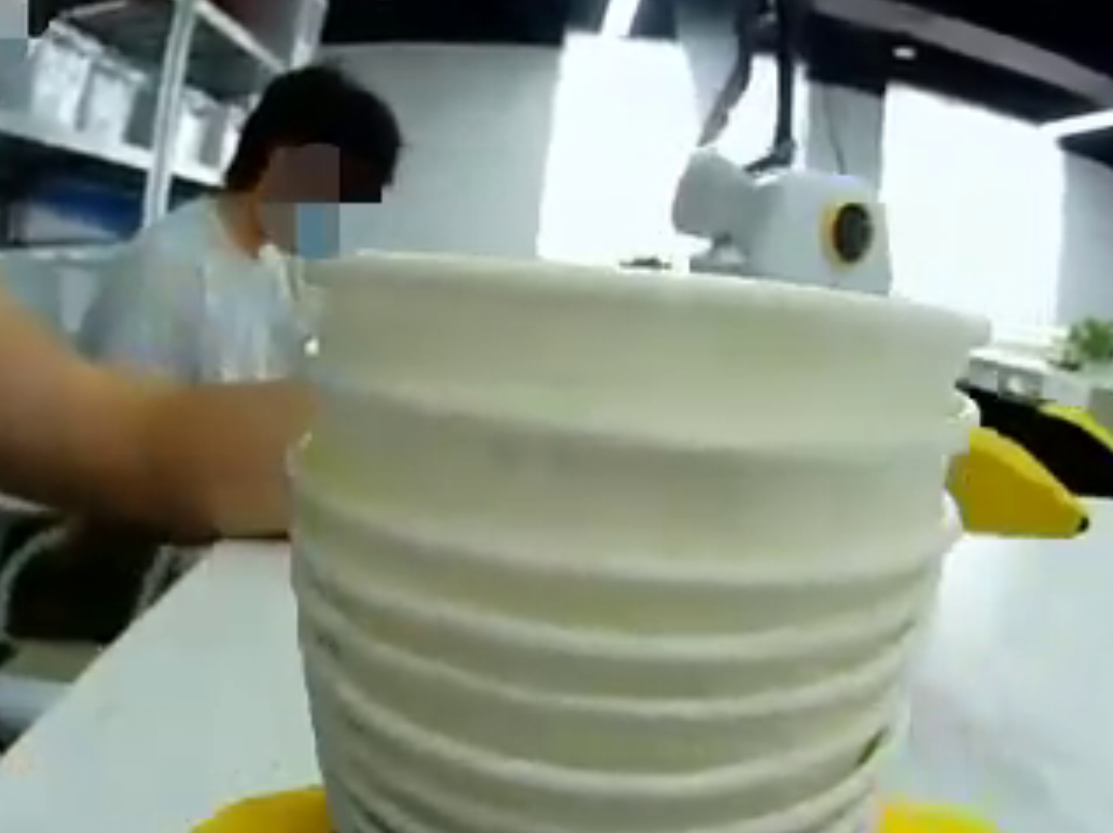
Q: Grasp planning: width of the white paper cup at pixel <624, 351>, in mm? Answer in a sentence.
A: Width-wise, the white paper cup at pixel <624, 351> comes in at 11 mm.
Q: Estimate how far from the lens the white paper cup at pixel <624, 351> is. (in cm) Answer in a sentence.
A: In camera coordinates, the white paper cup at pixel <624, 351> has a depth of 5.0 cm.
